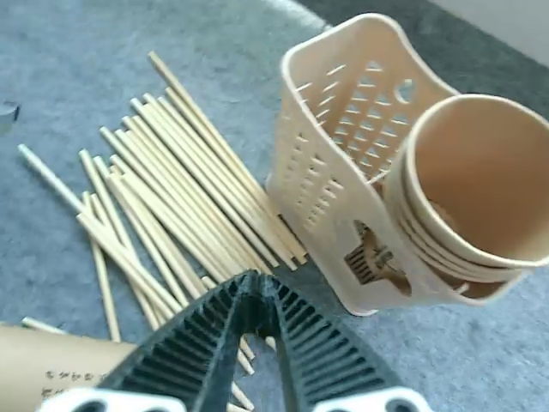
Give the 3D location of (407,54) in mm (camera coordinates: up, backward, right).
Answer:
(81, -208, 65)

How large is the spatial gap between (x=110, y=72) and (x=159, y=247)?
170mm

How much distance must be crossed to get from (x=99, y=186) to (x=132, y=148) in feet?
0.14

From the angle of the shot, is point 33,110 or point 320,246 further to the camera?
point 33,110

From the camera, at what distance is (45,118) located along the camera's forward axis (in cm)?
32.6

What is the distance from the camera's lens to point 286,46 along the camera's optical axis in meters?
0.38

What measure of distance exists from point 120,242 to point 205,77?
0.550 feet

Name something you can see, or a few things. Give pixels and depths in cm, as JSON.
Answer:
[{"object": "chopsticks", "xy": [172, 205], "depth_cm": 31.3}]

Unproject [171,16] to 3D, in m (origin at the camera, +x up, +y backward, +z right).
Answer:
(0.184, -0.378, -0.111)

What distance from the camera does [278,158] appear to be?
261mm

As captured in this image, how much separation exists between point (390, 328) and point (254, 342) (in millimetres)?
108

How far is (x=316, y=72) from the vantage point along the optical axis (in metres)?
0.22

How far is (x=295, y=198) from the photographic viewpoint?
0.28 meters

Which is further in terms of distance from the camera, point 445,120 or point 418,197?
point 445,120

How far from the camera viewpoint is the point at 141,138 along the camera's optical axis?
32.9cm

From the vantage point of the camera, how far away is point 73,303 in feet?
0.93

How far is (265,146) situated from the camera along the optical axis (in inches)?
13.62
